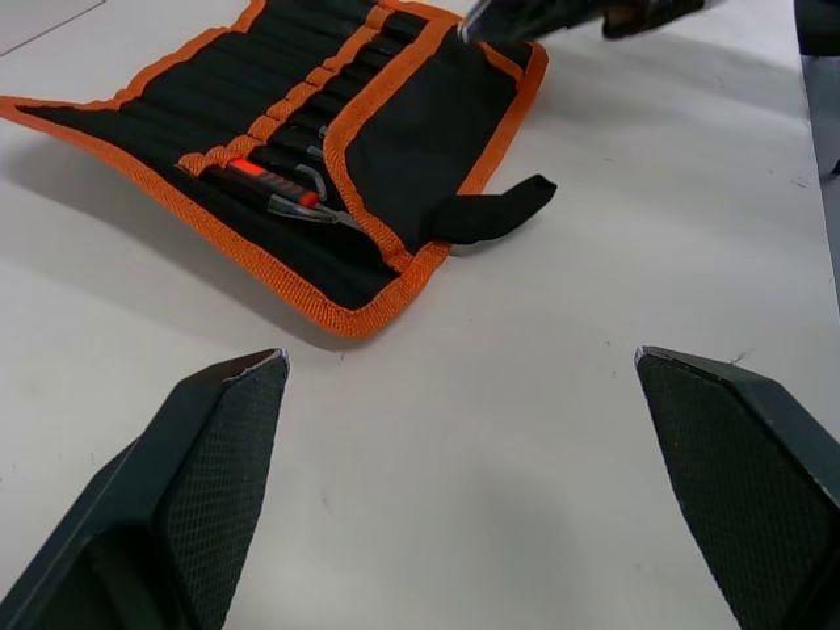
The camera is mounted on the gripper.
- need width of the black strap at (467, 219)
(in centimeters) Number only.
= 1.7
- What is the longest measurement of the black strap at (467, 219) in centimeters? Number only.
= 5.2
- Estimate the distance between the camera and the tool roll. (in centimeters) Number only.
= 20.7
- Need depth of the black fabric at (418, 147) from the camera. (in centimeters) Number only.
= 21.7
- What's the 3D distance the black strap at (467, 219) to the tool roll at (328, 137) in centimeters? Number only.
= 6.7
